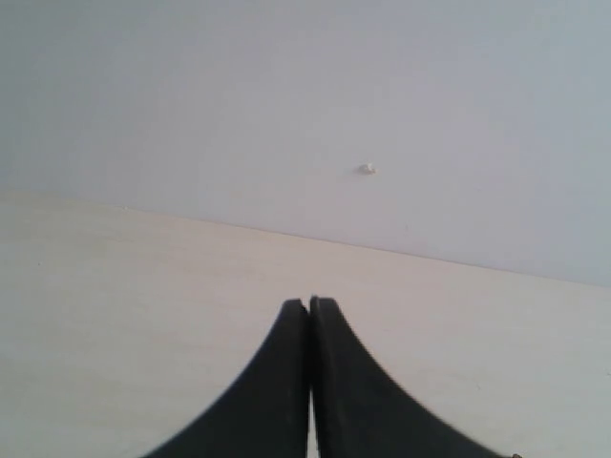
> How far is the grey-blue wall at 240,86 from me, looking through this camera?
0.660 m
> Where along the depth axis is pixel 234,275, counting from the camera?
0.605 m
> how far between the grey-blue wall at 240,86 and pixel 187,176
0.158 m
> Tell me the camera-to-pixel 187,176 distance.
0.711 m
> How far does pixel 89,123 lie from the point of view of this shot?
0.674 m
